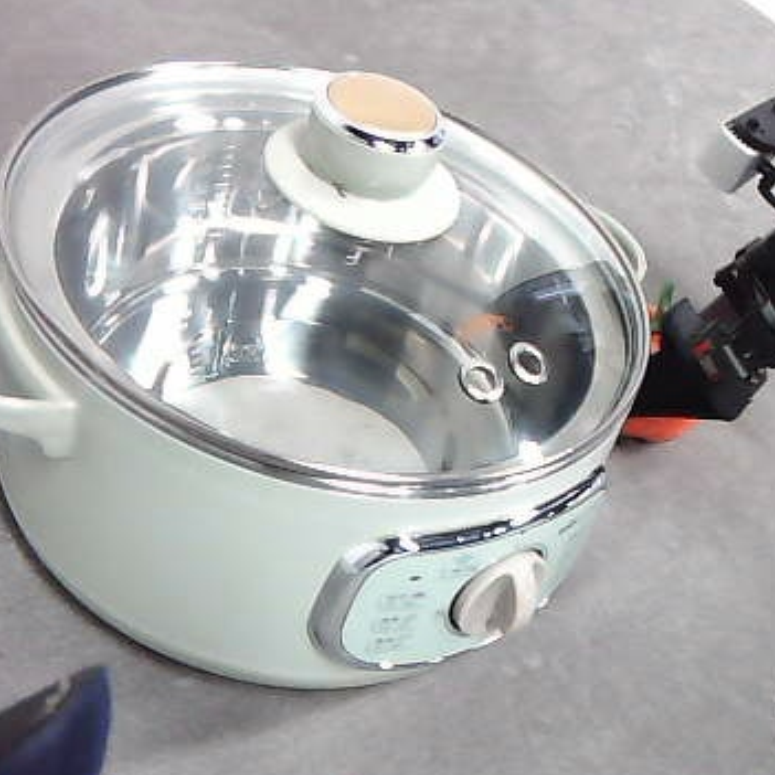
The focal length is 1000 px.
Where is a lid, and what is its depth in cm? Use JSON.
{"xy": [431, 336], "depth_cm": 47.0}
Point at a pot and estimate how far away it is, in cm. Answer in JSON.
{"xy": [319, 352], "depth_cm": 49.6}
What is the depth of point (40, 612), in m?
0.398
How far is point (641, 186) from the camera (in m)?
0.760
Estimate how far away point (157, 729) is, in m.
0.380
